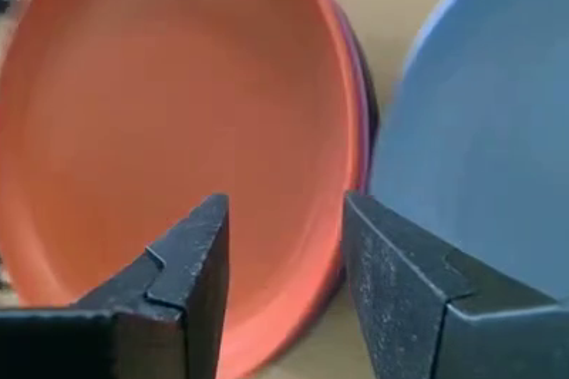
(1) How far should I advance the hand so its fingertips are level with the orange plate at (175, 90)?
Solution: That'd be 11.0 cm.
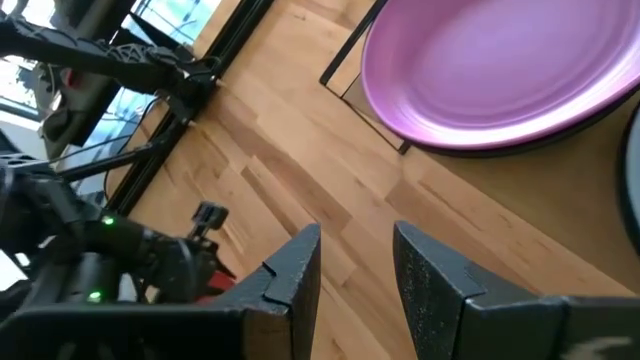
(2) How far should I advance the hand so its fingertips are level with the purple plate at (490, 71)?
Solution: That'd be 13.8 cm.
